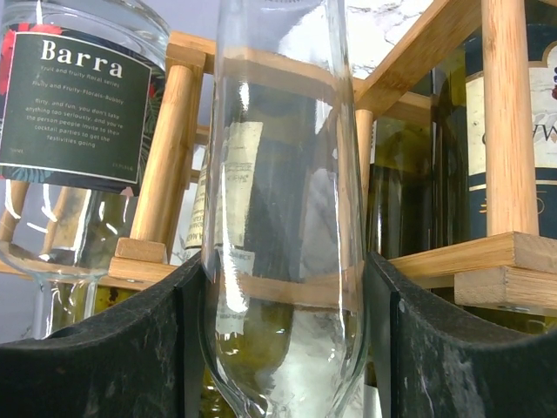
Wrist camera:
[INFO] farther from lens, point <540, 69> or point <136, 54>: point <136, 54>
[INFO] farther from lens, point <148, 222> or point <234, 210>: point <148, 222>
[INFO] farther from lens, point <383, 49> or point <533, 235>: point <383, 49>
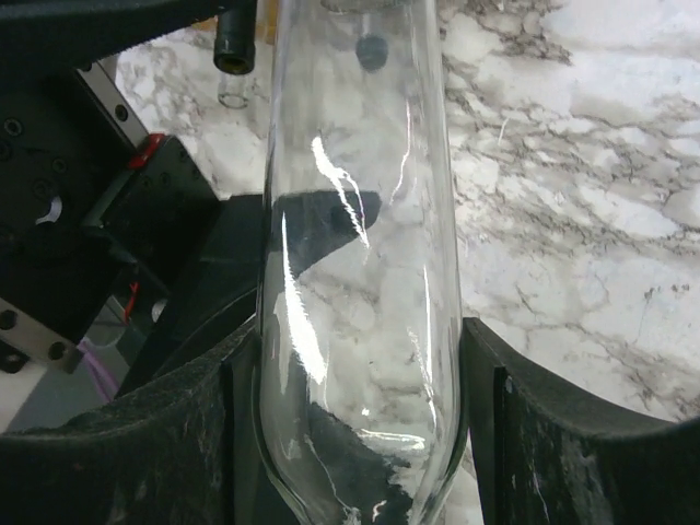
[INFO] farther from lens, point <478, 403> or point <413, 81>: point <413, 81>
[INFO] farther from lens, point <480, 123> or point <228, 106>: point <228, 106>
[INFO] farther from lens, point <383, 160> or point <228, 167>: point <228, 167>
